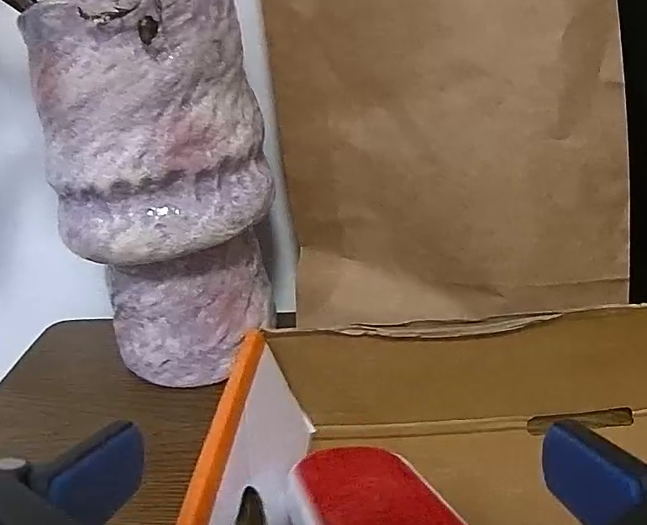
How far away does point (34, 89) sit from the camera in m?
0.303

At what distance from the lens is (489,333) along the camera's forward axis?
11.21 inches

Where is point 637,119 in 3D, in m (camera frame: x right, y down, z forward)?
(0.174, -0.080, 0.311)

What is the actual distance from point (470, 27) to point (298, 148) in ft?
0.406

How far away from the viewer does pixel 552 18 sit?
0.296 m

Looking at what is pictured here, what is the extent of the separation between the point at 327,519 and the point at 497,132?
0.711 feet

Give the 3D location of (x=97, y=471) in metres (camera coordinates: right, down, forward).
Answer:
(-0.046, 0.042, 0.116)

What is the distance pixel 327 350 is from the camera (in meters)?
0.296

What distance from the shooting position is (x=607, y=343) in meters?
0.281

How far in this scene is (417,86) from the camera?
327 mm

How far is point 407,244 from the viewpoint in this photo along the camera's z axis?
0.360 meters

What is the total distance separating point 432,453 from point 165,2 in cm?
25.6

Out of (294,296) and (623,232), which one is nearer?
(623,232)

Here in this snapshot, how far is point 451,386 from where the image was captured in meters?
0.300

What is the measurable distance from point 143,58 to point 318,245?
162 millimetres

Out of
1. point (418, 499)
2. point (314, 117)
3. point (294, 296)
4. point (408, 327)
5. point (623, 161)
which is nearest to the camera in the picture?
point (418, 499)

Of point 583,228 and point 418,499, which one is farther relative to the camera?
point 583,228

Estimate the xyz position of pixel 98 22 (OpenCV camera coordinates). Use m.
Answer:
(-0.106, -0.113, 0.268)

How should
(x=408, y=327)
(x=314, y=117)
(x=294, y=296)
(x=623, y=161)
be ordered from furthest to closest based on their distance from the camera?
(x=294, y=296), (x=314, y=117), (x=623, y=161), (x=408, y=327)

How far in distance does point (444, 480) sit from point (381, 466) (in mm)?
52

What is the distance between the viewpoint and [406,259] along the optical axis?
364 millimetres

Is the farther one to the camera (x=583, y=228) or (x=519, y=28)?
(x=583, y=228)

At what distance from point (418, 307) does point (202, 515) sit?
0.671ft
